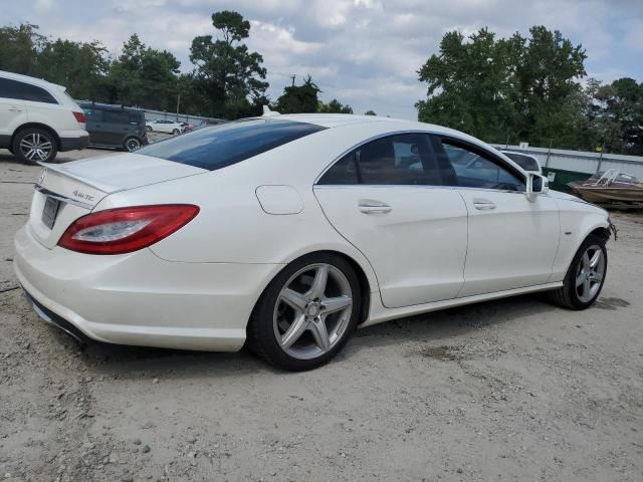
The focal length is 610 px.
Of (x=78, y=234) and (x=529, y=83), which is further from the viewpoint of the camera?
(x=529, y=83)

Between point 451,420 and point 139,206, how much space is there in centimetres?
187

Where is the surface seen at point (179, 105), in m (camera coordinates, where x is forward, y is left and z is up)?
(79.56, 18.64, 17.71)

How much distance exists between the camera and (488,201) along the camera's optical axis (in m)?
4.34

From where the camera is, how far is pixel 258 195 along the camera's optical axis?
124 inches

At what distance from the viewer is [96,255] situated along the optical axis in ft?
9.32

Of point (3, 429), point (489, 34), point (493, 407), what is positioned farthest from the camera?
point (489, 34)

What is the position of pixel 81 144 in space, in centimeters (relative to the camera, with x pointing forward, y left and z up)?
(1258, 497, 201)

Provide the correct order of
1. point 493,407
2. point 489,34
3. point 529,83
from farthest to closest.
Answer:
point 529,83 > point 489,34 > point 493,407

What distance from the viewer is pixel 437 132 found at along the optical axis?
13.9ft

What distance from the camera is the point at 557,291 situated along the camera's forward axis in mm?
5355

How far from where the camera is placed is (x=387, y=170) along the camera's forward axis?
3855mm

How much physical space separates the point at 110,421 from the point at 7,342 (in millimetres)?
1078

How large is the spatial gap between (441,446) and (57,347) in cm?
214

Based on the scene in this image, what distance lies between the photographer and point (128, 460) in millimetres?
2459

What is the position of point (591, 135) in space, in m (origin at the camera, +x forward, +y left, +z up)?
(68.38, -30.39, 11.94)

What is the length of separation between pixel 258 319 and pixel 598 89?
80394 millimetres

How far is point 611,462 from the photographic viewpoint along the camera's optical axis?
2867 millimetres

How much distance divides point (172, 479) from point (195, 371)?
3.24 feet

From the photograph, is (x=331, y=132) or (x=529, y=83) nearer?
(x=331, y=132)

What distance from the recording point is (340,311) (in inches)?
141

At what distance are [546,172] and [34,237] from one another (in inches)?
991

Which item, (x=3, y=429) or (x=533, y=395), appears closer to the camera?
(x=3, y=429)
